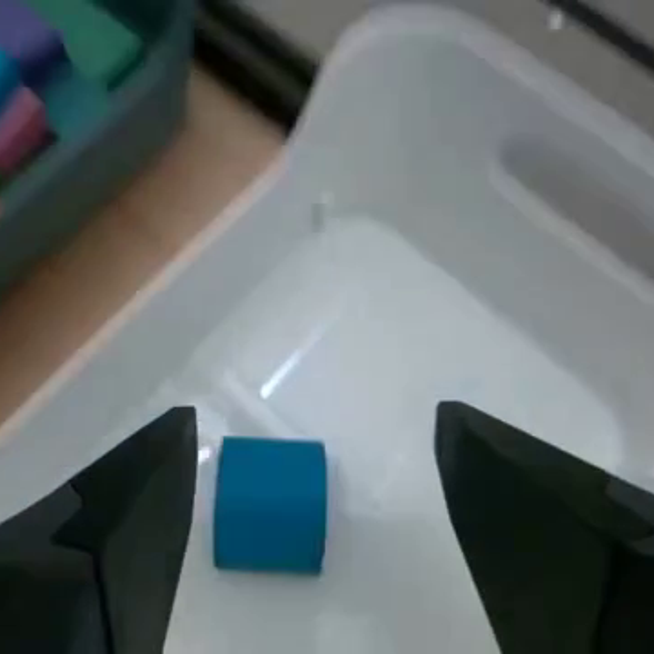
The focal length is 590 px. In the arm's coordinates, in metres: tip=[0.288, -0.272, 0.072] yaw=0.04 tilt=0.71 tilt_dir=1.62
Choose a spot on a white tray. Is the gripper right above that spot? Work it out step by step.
White tray: at (544, 327)
Going straight down, the gripper lands at: (296, 464)
Offset right in the picture ≈ 0.076 m
Offset up in the picture ≈ 0.040 m
Picture right, in the arm's axes = (cos(yaw), sin(yaw)) = (cos(0.04), sin(0.04)) = (0.999, 0.040)
Picture up, in the arm's axes = (-sin(yaw), cos(yaw)) = (-0.040, 0.999)
Move = offset right × picture right + offset up × picture up = 0.076 × (0.999, 0.040) + 0.040 × (-0.040, 0.999) = (0.074, 0.043) m
Goal = tip + move = (0.288, -0.272) + (0.074, 0.043) = (0.362, -0.229) m
Distance to move = √(0.074² + 0.043²) = 0.086 m
Lined up (within 0.02 m)? 0.086 ≥ 0.02, so no
